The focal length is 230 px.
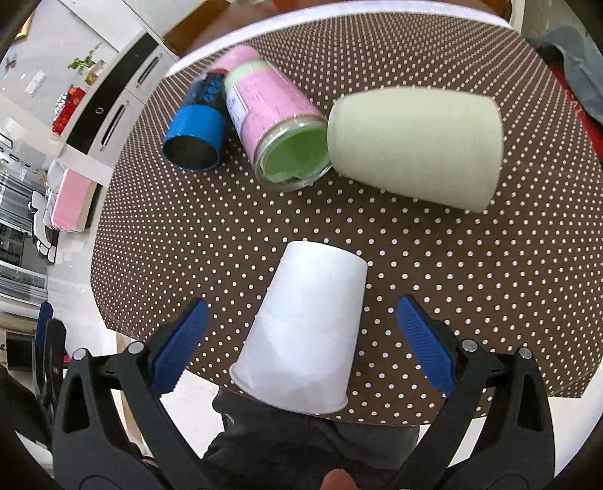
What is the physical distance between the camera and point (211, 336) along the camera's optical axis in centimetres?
19.0

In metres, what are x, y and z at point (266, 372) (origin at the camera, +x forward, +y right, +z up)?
(0.098, -0.018, -0.068)

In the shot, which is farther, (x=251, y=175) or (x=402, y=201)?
(x=251, y=175)

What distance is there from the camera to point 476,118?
86 millimetres

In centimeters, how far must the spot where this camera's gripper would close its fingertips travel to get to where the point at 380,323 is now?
6.4

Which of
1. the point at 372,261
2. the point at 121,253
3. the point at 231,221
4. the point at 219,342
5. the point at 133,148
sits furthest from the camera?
the point at 133,148

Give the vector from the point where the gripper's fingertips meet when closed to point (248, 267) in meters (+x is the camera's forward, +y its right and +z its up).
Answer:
(0.067, -0.048, 0.006)

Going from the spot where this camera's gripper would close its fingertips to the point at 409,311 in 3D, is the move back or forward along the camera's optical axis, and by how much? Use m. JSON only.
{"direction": "back", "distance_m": 0.033}

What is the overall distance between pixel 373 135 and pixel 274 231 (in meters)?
0.11

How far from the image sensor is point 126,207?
30.7 cm

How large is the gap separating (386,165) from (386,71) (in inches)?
6.70

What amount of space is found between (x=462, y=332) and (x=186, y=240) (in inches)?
10.61

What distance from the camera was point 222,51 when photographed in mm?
355

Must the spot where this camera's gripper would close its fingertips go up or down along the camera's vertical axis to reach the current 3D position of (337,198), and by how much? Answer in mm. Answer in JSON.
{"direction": "up", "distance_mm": 64}

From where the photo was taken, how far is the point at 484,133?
0.09 meters

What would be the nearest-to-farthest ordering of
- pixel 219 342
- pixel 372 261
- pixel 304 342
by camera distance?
pixel 304 342 < pixel 372 261 < pixel 219 342

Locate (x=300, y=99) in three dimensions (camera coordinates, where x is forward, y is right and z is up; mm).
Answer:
(155, -2, 100)

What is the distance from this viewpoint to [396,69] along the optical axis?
0.665 ft

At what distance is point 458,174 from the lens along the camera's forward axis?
0.10m

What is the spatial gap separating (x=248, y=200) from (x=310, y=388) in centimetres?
17.1

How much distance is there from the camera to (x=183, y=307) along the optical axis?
0.686 feet

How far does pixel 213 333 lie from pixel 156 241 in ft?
0.47

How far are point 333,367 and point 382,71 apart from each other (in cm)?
28.3

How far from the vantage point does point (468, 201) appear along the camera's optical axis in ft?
0.37

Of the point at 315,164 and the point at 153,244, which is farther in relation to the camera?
the point at 153,244

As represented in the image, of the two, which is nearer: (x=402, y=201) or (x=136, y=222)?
(x=402, y=201)

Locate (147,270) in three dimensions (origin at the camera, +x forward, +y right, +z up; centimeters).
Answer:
(24.3, -19.7, -4.8)
